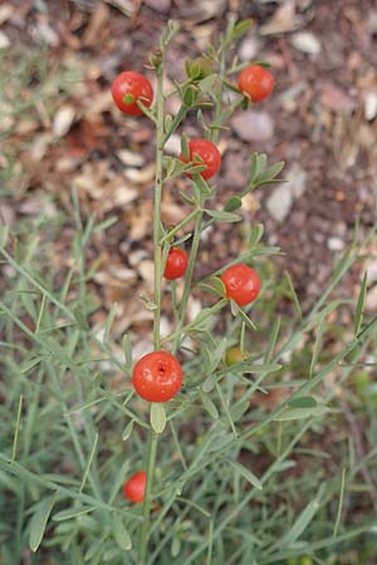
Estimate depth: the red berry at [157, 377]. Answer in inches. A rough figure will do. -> 6
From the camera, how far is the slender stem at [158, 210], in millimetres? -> 161
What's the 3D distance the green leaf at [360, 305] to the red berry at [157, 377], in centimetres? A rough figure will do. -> 3
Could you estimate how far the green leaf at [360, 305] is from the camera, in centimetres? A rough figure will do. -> 16
